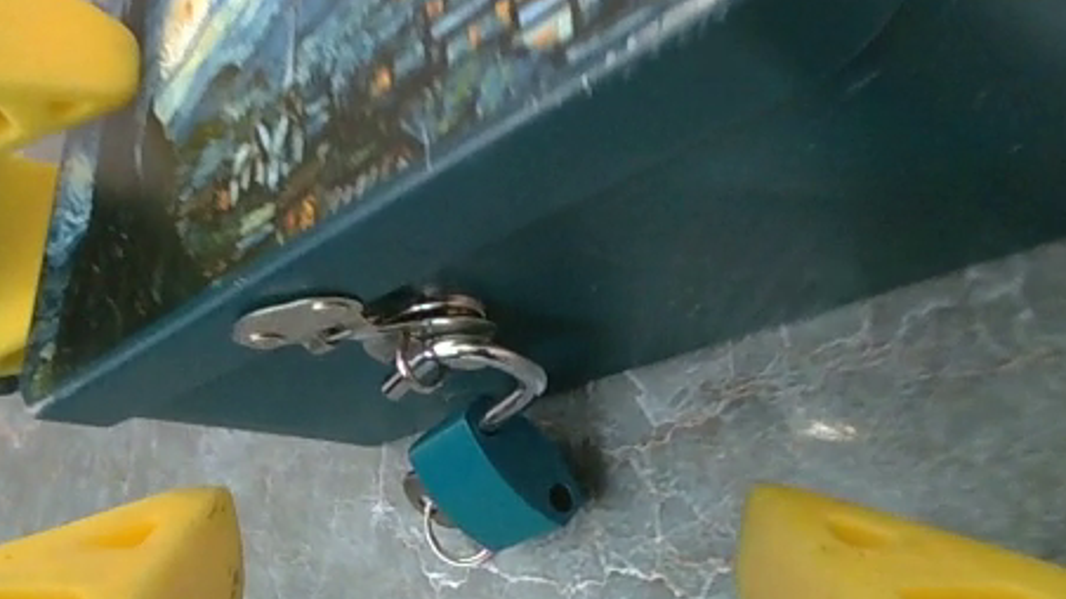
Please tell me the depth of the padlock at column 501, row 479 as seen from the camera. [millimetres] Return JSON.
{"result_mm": 145}
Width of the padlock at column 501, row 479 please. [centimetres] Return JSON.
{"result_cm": 2.2}
